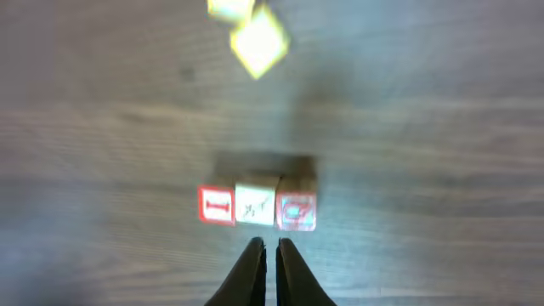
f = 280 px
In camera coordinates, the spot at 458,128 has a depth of 19.8 centimeters.
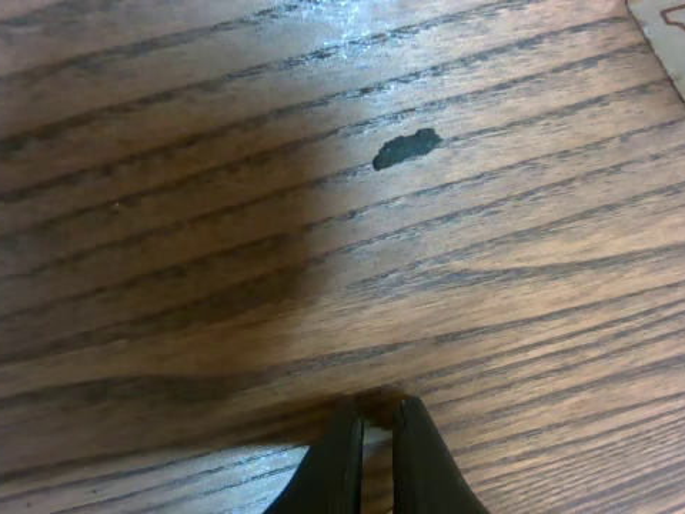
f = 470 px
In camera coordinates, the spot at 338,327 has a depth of 9.1 centimeters.
